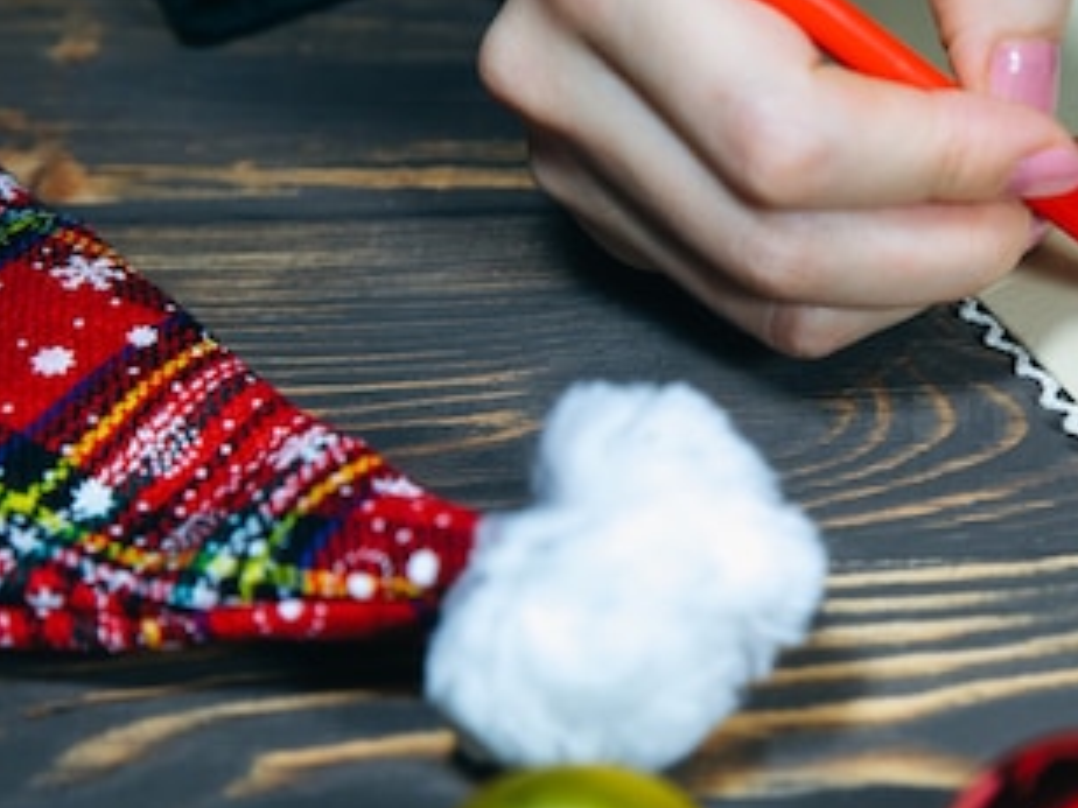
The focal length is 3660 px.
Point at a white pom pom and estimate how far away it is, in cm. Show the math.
Position in the image: (624, 589)
Opposite edges: (484, 750), (747, 445)
Size in pixels = √((747 - 484)² + (750 - 445)²) = 403 px
True size ≈ 5.0 cm
Distance = focal length × true size / size in pixels = 3660 × 5.0 / 403 = 45.4 cm
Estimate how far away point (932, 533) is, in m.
0.517
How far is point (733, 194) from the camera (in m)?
0.518
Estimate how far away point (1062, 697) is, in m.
0.492
